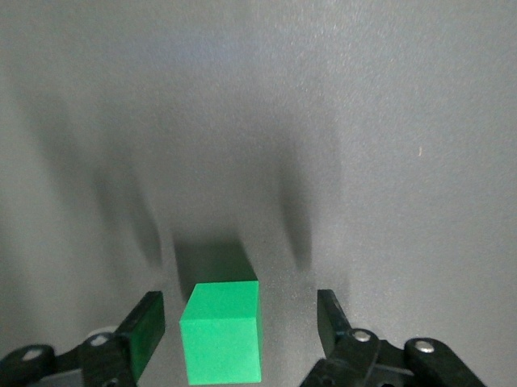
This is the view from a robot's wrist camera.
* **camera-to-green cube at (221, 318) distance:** 137 mm
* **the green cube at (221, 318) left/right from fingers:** 7 mm to the left
